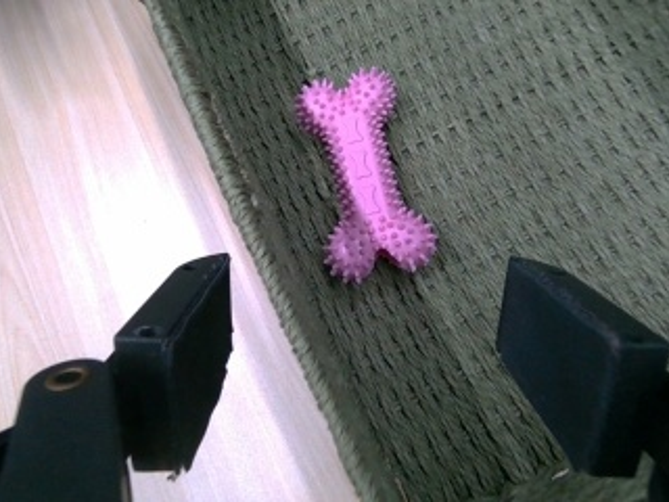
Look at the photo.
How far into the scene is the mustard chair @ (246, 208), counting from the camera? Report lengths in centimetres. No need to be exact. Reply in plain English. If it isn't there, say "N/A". N/A
